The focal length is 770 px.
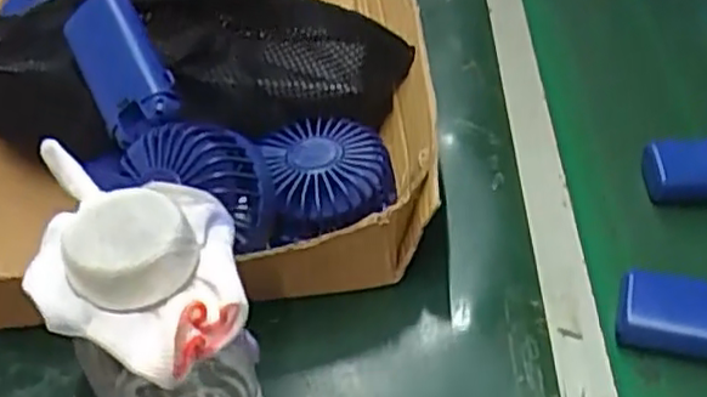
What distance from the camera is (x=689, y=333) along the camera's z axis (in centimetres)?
39.6

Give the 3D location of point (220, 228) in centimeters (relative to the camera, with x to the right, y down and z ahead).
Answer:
(-5.1, 1.2, 30.9)

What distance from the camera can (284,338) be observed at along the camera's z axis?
42.6 cm

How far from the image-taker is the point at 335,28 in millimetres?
494

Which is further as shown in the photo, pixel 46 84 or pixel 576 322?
pixel 46 84

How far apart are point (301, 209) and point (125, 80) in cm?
11.8

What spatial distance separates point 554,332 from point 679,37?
0.501 metres

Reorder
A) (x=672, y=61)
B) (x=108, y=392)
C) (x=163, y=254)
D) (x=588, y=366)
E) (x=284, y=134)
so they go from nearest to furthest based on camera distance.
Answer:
(x=163, y=254) → (x=108, y=392) → (x=588, y=366) → (x=284, y=134) → (x=672, y=61)

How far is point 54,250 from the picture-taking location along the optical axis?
11.41 inches

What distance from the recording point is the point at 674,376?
402mm

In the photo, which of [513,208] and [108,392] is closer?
[108,392]

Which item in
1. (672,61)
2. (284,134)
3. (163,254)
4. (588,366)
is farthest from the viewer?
(672,61)

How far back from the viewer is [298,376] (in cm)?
40.9

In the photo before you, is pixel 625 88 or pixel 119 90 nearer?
pixel 119 90

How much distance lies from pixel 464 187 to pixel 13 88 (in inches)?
11.19

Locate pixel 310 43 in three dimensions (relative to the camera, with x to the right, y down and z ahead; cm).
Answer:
(-2.6, -9.8, 49.4)

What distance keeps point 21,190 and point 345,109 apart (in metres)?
0.203

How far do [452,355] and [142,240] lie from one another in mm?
199

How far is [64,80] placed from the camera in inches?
18.53

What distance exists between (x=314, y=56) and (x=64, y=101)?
148mm

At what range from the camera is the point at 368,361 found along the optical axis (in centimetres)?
41.8

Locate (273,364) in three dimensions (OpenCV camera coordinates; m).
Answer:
(-0.041, 0.087, 0.412)

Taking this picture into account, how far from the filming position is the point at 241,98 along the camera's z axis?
0.477 meters
